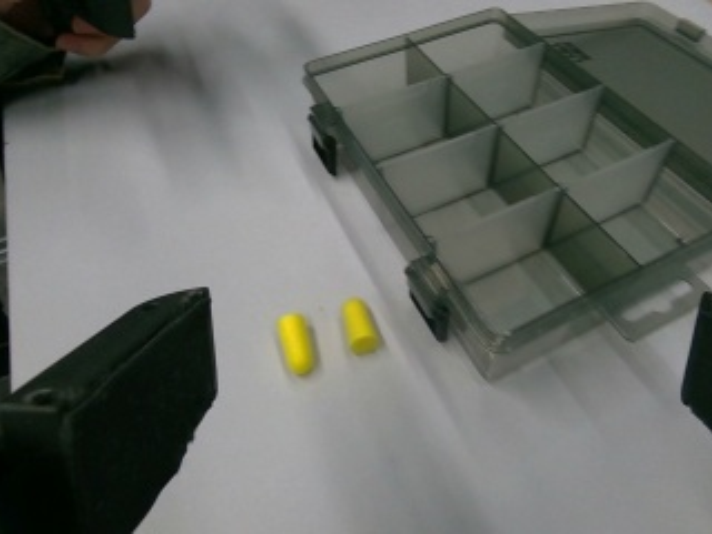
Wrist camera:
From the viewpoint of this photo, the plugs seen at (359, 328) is 8.0 inches away.
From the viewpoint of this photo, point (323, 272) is 9.3 inches away.
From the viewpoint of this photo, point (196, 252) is 9.9 inches away.
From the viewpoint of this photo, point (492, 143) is 9.1 inches away.
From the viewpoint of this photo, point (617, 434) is 6.8 inches away.
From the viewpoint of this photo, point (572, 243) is 8.0 inches away.
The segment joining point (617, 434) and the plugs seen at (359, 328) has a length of 4.3 inches.
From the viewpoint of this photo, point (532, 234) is 8.4 inches away.
